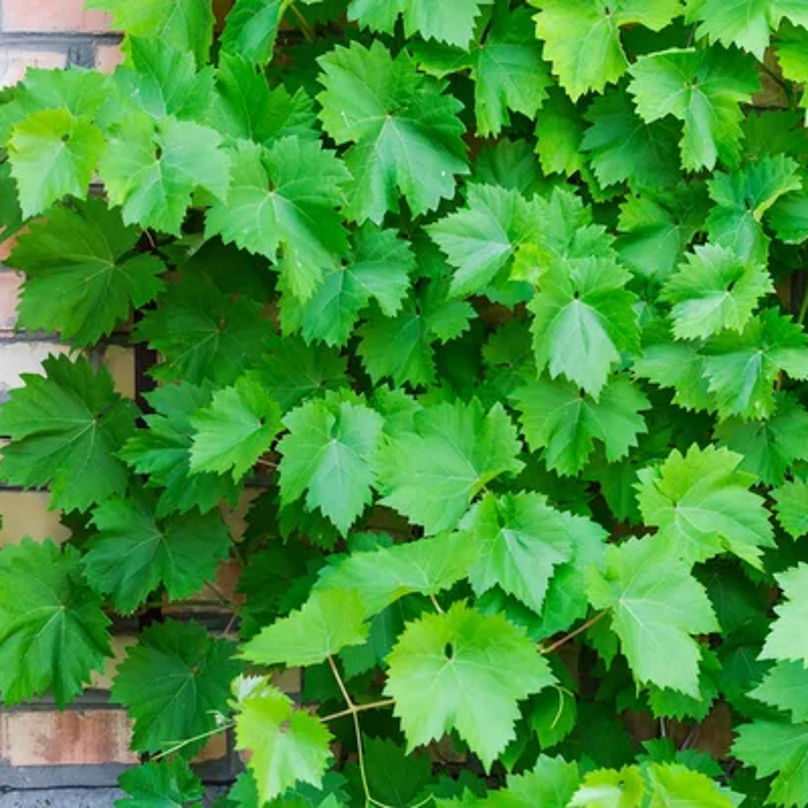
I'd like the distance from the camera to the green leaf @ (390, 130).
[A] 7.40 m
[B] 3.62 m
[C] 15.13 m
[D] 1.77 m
[D] 1.77 m
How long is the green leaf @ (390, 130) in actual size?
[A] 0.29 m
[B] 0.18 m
[B] 0.18 m
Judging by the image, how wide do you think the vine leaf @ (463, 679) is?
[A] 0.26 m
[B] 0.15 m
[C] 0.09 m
[B] 0.15 m
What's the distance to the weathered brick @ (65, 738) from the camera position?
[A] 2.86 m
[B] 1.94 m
[B] 1.94 m
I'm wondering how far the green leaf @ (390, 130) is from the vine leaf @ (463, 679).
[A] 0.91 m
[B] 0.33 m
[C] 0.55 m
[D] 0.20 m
[C] 0.55 m
